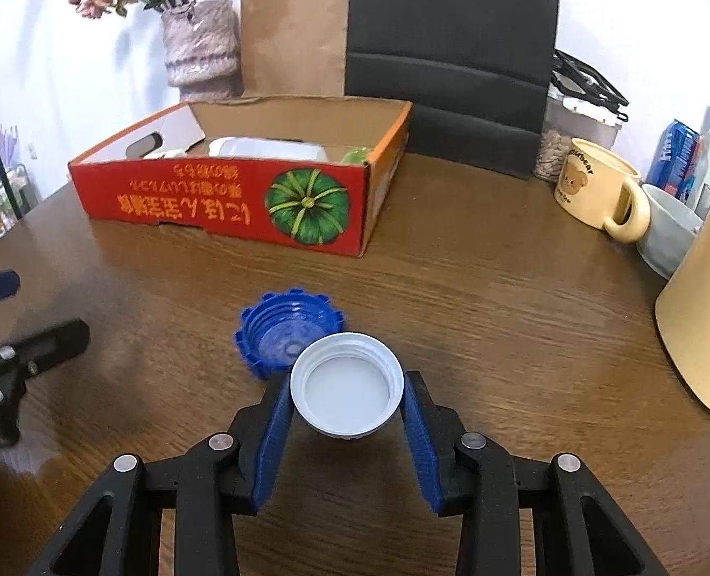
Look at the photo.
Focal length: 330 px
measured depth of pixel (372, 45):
32cm.
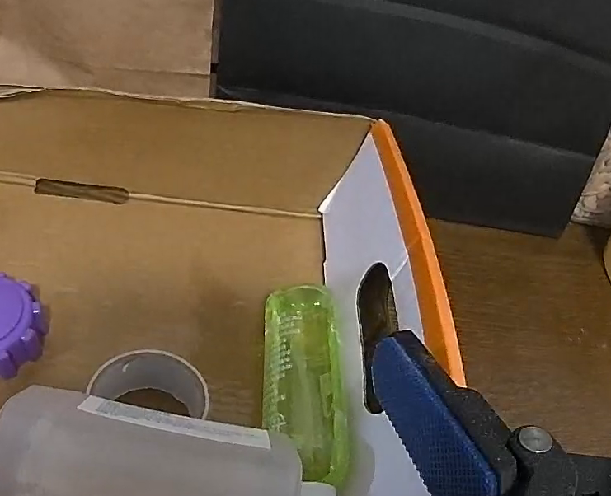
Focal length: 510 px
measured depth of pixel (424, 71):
26cm.
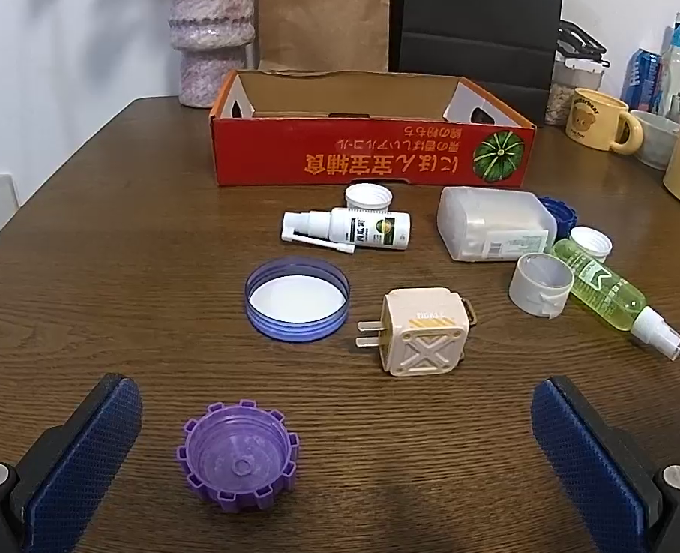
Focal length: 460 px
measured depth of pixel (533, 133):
43cm.
